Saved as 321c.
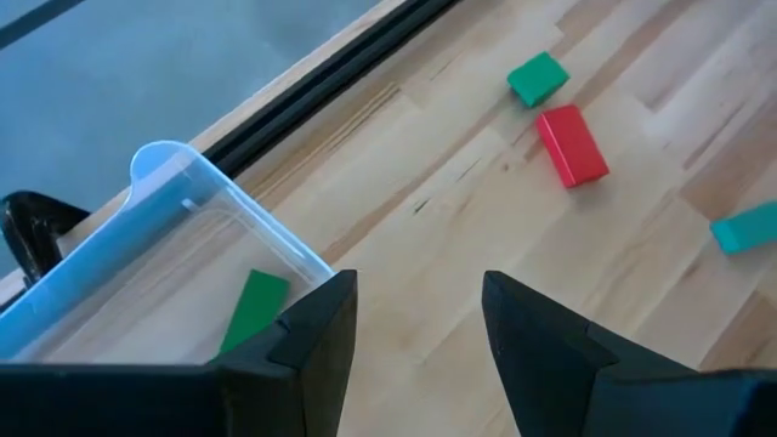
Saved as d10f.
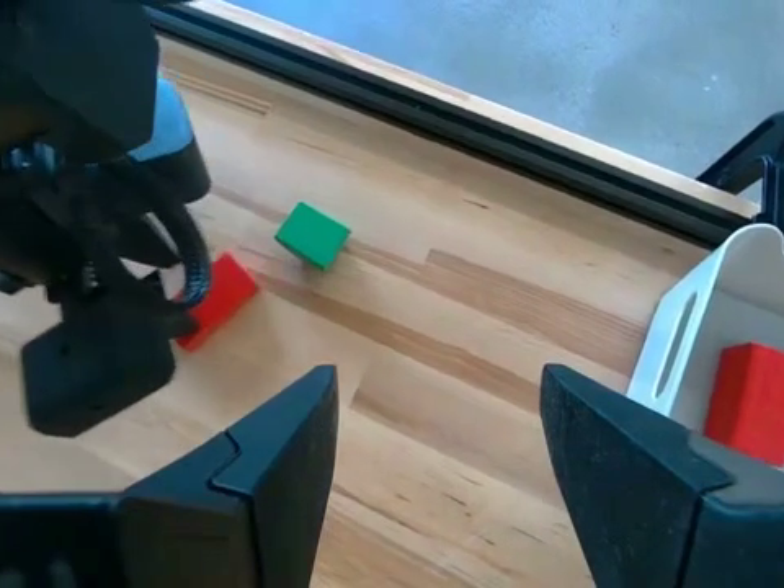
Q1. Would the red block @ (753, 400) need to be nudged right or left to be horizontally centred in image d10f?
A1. left

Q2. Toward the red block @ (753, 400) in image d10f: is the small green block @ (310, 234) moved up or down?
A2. down

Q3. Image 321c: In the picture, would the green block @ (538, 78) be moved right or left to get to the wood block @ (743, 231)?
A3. right

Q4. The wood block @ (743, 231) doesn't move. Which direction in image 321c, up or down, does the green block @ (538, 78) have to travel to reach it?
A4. down

